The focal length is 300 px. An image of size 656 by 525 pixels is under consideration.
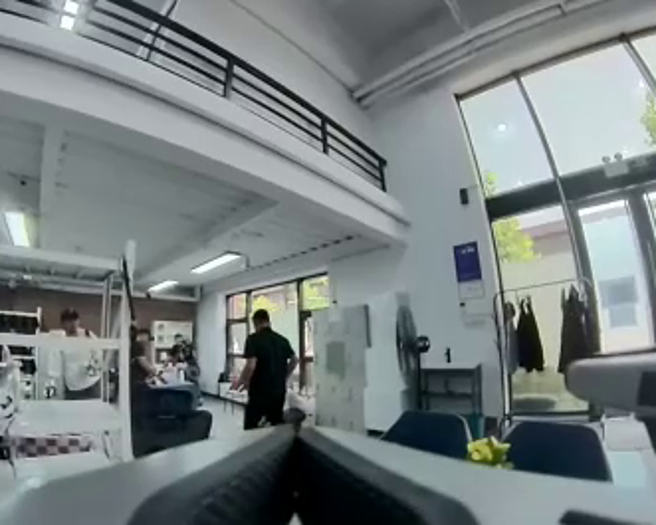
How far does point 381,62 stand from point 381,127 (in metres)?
1.208

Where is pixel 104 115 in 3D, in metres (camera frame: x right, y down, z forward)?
(-1.221, -0.843, 1.318)

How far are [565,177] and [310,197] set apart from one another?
10.038ft

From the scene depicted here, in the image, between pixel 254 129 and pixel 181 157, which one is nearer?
pixel 181 157

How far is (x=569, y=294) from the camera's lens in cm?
254.6

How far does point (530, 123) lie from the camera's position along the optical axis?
339.5 centimetres

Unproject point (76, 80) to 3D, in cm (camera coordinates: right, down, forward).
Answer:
(-136.3, -104.9, 119.4)

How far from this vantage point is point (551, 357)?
2.901 meters

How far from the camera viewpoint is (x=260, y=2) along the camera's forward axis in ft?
9.585

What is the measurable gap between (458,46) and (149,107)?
12.979 feet

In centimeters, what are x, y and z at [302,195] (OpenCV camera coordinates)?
(-21.4, -57.6, 251.0)

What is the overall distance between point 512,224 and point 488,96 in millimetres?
1951

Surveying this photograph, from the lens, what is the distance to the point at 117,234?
3.477 meters

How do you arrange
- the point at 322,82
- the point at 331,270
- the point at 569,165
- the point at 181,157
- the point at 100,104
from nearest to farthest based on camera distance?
the point at 100,104, the point at 181,157, the point at 569,165, the point at 322,82, the point at 331,270

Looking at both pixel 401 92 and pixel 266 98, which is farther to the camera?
pixel 401 92

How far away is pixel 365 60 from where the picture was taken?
4627 millimetres

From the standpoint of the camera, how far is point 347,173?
2.968 metres

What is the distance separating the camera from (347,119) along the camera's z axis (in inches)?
163.02

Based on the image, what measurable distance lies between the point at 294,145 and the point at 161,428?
226.4 cm

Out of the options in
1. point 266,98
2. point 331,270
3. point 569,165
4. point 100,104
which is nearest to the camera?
point 100,104

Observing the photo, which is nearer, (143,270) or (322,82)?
(322,82)

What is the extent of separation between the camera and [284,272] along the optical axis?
532.3 centimetres

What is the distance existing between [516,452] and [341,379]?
3.107m
